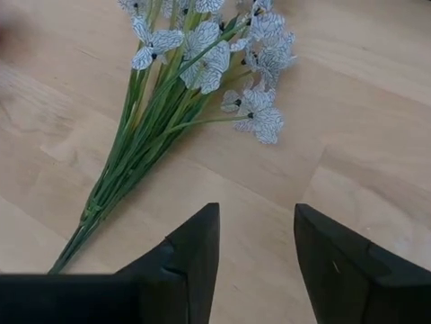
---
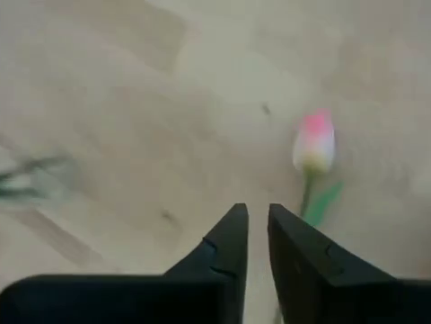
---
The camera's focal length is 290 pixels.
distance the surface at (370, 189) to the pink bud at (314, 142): 2.2 inches
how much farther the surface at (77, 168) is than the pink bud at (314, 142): 2.7 inches
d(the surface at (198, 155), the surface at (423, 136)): 7.0 inches
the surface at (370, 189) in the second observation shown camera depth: 8.5 inches
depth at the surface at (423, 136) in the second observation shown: 8.0 inches
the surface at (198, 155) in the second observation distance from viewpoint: 10.1 inches
